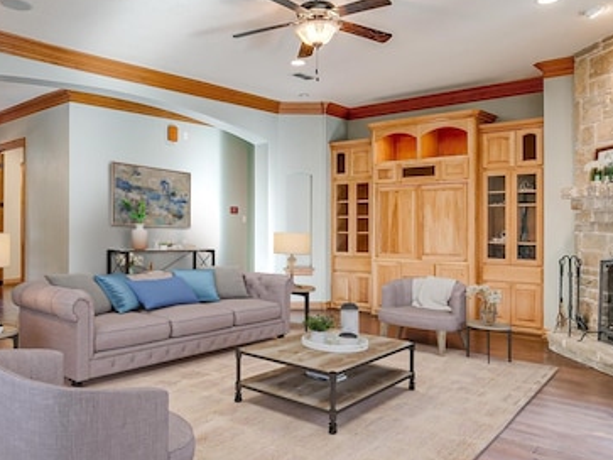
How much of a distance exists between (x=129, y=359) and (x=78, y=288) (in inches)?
31.8

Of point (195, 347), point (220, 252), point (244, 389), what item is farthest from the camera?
point (220, 252)

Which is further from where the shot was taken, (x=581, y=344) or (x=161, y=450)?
(x=581, y=344)

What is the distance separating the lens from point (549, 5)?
4216 mm

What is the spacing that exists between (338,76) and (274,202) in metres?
2.13

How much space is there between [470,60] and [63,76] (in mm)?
4190

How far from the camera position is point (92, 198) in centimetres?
668

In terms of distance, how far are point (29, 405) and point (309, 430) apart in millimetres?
1858

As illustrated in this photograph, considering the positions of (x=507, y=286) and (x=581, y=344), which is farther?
(x=507, y=286)

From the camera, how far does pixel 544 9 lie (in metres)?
4.28

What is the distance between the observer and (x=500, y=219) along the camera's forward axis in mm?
6422

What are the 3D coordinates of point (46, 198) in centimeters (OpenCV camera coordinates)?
(-362, -43, 688)

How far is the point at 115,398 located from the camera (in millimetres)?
1781

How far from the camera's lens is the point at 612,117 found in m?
5.03

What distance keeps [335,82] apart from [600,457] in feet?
15.6

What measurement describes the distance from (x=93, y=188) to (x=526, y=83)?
565 centimetres

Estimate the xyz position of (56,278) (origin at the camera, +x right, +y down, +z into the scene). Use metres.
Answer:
(-2.15, 0.41, 4.25)

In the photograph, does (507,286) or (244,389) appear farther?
(507,286)

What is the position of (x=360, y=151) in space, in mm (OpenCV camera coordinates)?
(749, -1124, 7382)

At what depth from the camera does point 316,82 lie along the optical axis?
20.8 feet

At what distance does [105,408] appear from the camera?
5.75 ft

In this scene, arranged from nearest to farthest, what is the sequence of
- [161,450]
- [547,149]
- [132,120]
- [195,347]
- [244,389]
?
[161,450]
[244,389]
[195,347]
[547,149]
[132,120]

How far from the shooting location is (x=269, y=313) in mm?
5259
